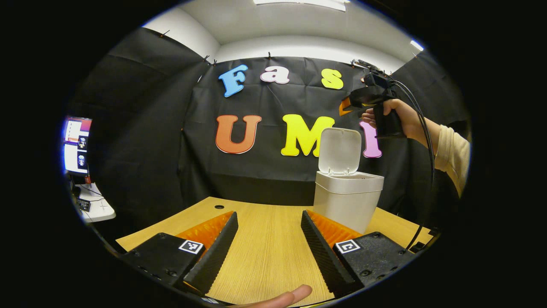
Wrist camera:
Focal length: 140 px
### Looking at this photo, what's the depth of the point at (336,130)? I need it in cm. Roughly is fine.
Approximately 46 cm.

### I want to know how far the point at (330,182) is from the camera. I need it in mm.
Approximately 331 mm.

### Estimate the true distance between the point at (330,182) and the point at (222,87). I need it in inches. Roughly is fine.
Approximately 38 in.

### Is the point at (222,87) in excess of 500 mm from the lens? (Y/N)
Y.

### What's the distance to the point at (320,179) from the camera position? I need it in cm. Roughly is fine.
Approximately 42 cm.

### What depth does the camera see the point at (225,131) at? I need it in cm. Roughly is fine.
Approximately 81 cm.

